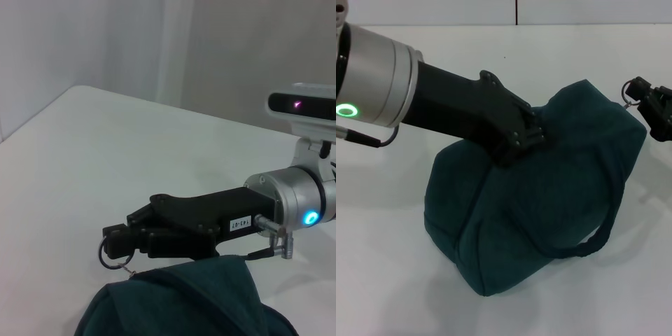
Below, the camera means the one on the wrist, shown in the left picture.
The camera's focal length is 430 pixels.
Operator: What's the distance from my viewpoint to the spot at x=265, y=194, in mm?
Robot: 391 millimetres.
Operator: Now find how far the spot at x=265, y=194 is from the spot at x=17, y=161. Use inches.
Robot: 14.0 inches.
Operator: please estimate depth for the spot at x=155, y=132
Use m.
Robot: 0.689 metres.
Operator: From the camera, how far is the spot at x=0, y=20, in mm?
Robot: 528 millimetres.
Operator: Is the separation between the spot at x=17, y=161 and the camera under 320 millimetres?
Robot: No.
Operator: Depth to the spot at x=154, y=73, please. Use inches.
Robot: 47.0 inches.
